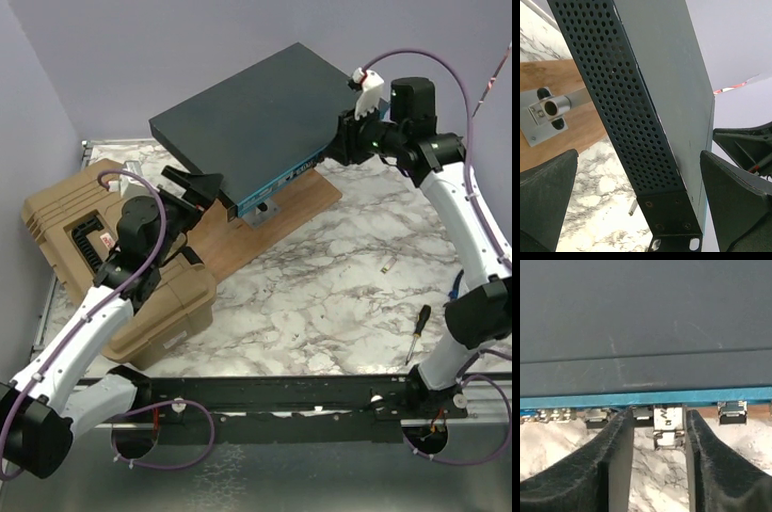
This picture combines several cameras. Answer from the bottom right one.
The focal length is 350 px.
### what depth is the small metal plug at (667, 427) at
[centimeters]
Looking through the camera, the small metal plug at (667, 427) is about 15.5 cm away.

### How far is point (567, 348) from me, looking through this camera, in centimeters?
From the lens, point (567, 348) is about 16.0 cm away.

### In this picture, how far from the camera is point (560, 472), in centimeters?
Point (560, 472) lies at roughly 8.7 cm from the camera.

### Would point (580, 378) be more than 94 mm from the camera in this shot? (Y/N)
Y

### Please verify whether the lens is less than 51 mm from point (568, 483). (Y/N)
N

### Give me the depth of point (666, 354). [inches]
The distance between the lens and point (666, 354) is 6.0 in.

